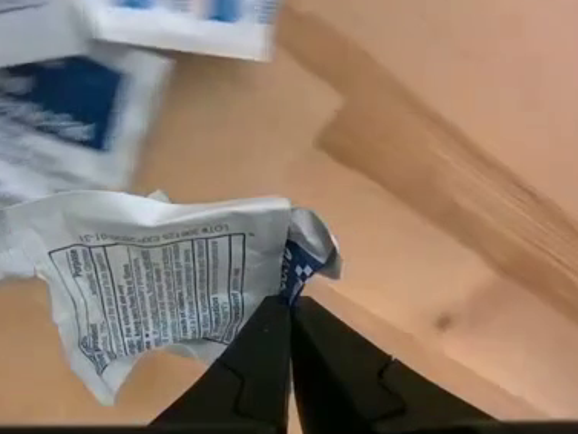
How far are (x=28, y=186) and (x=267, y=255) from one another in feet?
0.185

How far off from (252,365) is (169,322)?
4.3 centimetres

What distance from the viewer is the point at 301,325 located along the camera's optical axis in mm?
90

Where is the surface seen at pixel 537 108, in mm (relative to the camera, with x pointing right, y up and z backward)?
(67, 29, -142)

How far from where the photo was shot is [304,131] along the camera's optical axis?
0.420 ft

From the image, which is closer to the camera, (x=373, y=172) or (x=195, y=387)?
(x=195, y=387)

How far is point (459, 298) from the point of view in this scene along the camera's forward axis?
163mm

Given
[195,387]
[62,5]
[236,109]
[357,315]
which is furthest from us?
[357,315]

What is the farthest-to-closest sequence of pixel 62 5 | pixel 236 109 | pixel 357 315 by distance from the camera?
pixel 357 315 > pixel 236 109 > pixel 62 5

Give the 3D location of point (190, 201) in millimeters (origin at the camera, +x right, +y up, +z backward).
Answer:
(-25, 4, -128)

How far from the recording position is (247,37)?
0.110 m

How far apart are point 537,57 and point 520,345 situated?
0.097m

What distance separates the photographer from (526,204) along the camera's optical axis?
0.154 m

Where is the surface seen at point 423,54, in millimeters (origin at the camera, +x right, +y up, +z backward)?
(33, 40, -128)

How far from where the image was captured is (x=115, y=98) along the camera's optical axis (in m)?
0.107

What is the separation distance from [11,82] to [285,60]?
0.060 m

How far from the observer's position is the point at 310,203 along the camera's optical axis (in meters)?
0.136

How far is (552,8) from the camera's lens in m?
0.132

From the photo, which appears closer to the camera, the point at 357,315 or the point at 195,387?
the point at 195,387

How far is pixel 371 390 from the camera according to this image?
6.6 centimetres

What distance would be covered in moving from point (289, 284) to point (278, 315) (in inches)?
0.50

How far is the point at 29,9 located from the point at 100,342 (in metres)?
0.071

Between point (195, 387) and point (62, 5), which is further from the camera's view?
point (62, 5)
